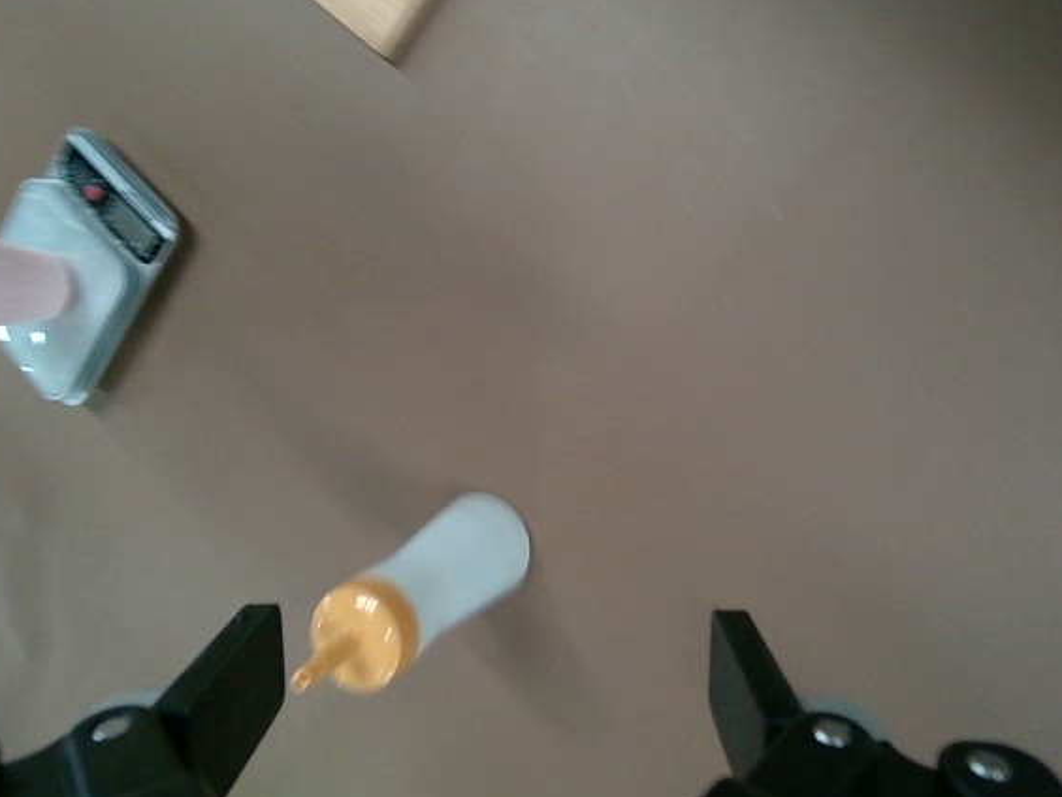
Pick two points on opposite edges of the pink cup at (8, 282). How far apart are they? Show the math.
Actual size: about 6.1 cm
Endpoints: (8, 243), (8, 325)
Size in pixels = 325 - 243 = 82 px
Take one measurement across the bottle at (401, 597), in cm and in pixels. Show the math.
Actual size: about 5.2 cm
Endpoints: (376, 564), (433, 639)
Size in pixels = sqrt((433 - 376)^2 + (639 - 564)^2) = 94 px
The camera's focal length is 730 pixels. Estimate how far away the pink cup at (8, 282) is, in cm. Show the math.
Depth = focal length * actual size / size in pixels = 730 * 6.1 / 82 = 54.3 cm
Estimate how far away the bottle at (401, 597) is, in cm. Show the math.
Depth = focal length * actual size / size in pixels = 730 * 5.2 / 94 = 40.4 cm
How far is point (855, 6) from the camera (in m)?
0.404
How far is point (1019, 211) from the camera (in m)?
0.380
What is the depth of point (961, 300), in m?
0.393
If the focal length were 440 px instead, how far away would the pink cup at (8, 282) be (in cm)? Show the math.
Depth = focal length * actual size / size in pixels = 440 * 6.1 / 82 = 32.7 cm
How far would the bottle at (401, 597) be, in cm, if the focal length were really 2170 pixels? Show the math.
Depth = focal length * actual size / size in pixels = 2170 * 5.2 / 94 = 120.0 cm
